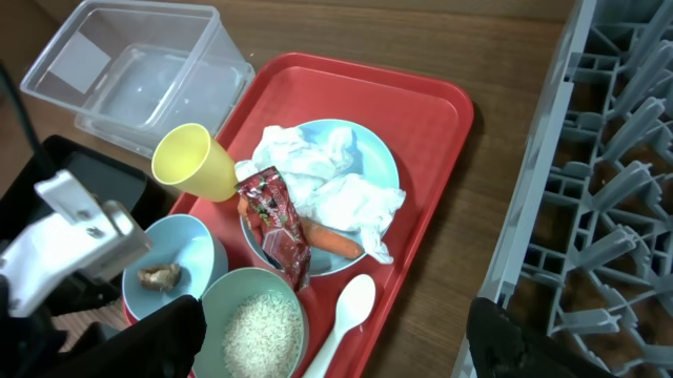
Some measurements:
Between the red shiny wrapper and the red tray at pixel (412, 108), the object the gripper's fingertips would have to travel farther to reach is the red tray.
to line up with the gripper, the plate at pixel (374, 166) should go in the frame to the left.
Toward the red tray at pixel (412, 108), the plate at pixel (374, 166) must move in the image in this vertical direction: up.
